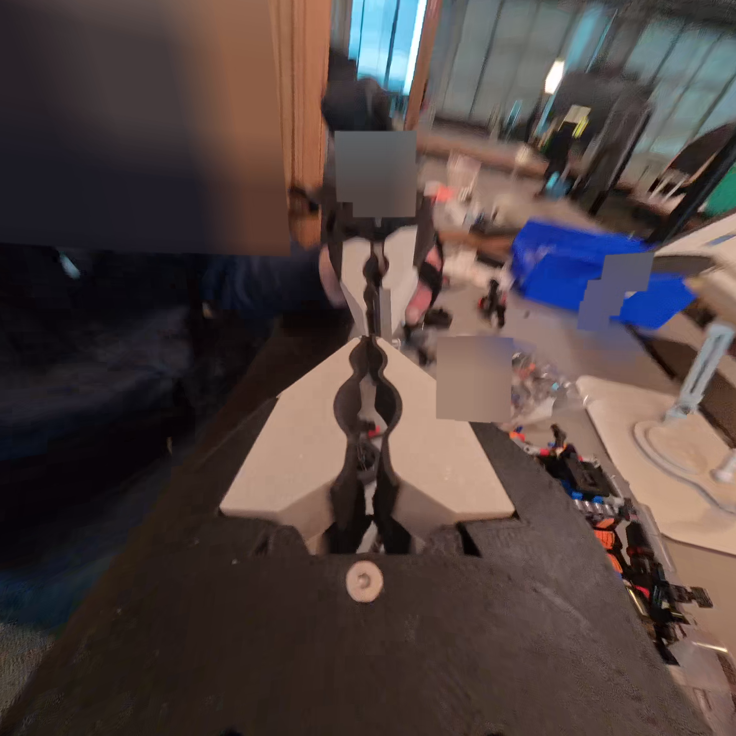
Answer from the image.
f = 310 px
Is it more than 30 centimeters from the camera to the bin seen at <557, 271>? yes
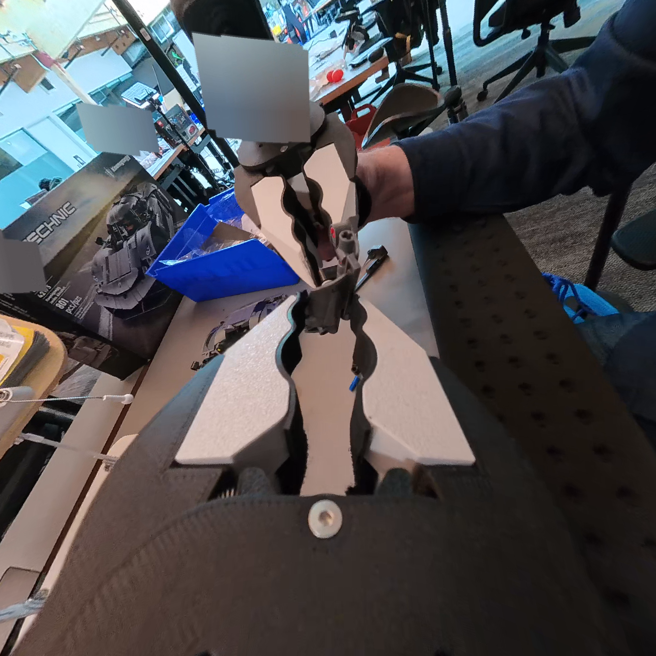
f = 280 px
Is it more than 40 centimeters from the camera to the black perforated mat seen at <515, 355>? no
